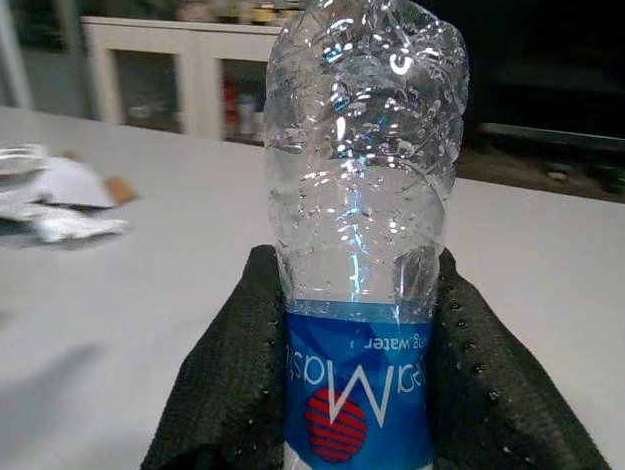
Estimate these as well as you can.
lens-to-point x=23, y=205 distance (cm) ... 37.2
point x=280, y=292 depth (from camera) (cm) ... 7.3
point x=179, y=66 distance to camera (cm) ... 110.6
estimated depth of point x=267, y=329 (cm) ... 6.4
camera depth of point x=439, y=121 (cm) ... 8.1
camera-nearest of point x=71, y=436 and point x=337, y=376 ... point x=337, y=376
